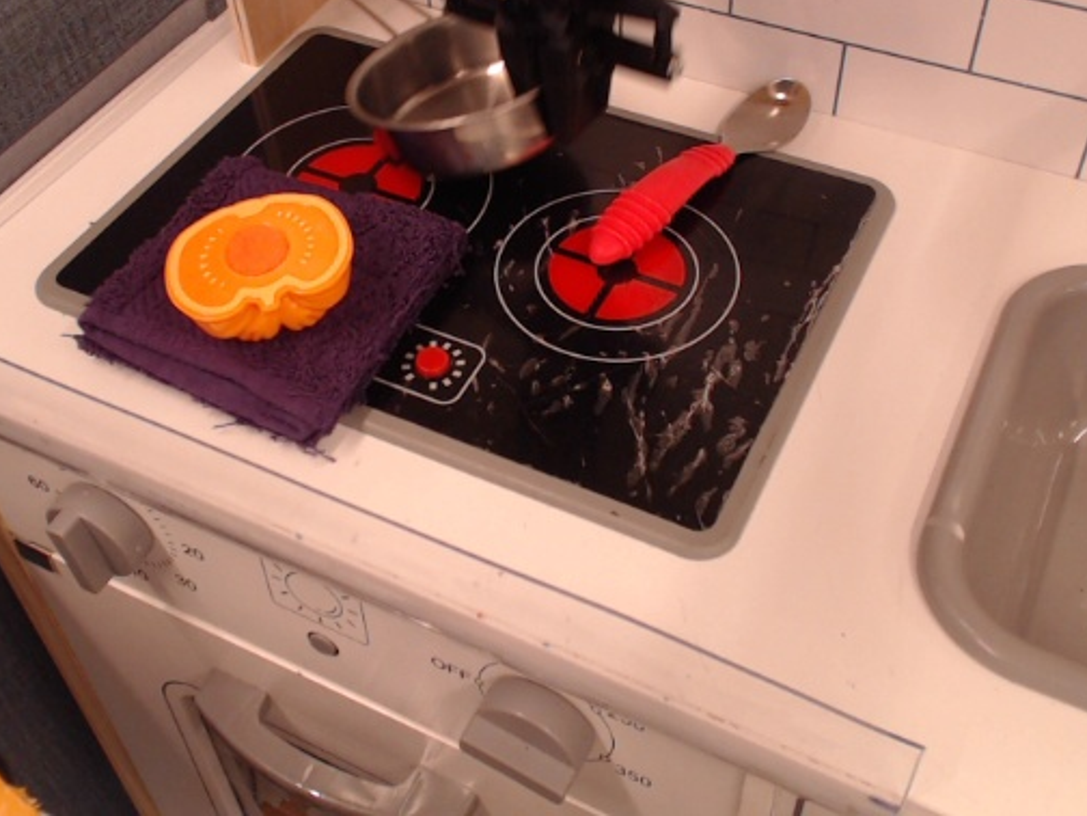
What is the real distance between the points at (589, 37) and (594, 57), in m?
0.010
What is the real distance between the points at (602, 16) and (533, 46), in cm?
3.2
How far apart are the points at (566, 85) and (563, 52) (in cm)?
1.5
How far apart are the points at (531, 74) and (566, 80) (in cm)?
1.9
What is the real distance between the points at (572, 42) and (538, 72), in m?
0.034
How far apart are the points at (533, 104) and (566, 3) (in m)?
0.056
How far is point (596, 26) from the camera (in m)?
0.463
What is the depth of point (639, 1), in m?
0.447
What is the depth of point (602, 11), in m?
0.448
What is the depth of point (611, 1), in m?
0.449
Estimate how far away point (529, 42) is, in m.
0.479
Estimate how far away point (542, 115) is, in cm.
50.7
